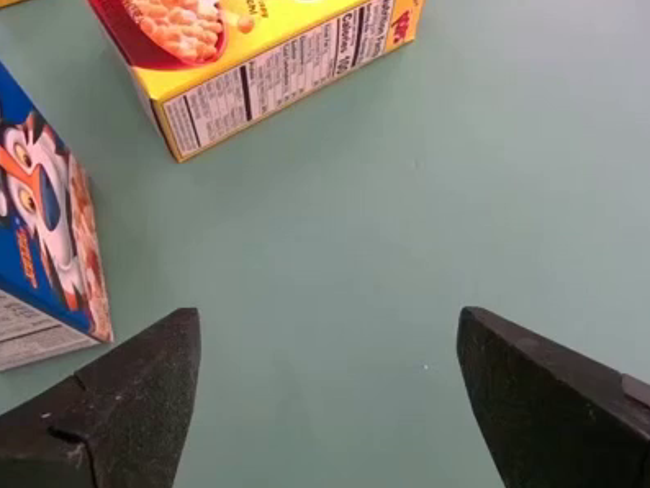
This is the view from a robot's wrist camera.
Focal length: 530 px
Operator: Taking depth into account, what's the distance between point (x=315, y=110) and point (x=251, y=487), in mm?
Robot: 146
Operator: Camera-to-point (x=622, y=267) range, in mm?
Robot: 202
Operator: What's the camera depth reading for point (x=130, y=483), in mm?
Robot: 71
